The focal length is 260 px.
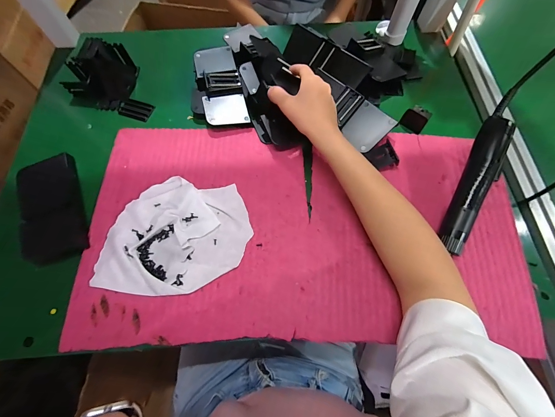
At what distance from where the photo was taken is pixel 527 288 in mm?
344

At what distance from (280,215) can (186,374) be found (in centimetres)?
40.2

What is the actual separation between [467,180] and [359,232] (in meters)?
0.162

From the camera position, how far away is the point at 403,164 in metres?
0.417

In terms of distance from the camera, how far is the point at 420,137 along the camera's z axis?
0.437m

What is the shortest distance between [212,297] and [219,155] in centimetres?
21.9

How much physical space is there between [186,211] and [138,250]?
0.270 ft

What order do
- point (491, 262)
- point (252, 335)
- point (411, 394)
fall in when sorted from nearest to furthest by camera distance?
1. point (411, 394)
2. point (252, 335)
3. point (491, 262)

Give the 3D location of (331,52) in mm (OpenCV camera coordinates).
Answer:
(94, -272, 452)

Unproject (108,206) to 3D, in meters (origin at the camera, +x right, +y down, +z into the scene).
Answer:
(-0.251, -0.003, 0.382)

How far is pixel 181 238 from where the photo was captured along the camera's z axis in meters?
0.356

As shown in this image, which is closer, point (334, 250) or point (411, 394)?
point (411, 394)

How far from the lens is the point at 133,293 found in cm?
33.7

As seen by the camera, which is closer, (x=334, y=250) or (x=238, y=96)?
(x=334, y=250)

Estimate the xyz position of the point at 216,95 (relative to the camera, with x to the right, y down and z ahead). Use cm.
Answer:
(-10.4, -19.2, 43.8)

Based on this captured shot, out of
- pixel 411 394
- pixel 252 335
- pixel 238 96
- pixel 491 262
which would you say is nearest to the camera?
pixel 411 394

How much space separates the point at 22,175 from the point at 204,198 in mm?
275

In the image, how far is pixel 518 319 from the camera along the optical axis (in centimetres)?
33.1

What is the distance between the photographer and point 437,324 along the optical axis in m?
0.243

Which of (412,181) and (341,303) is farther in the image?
(412,181)

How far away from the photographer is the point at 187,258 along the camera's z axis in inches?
13.95

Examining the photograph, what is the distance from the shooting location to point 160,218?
0.365 metres

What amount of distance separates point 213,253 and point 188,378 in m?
0.326
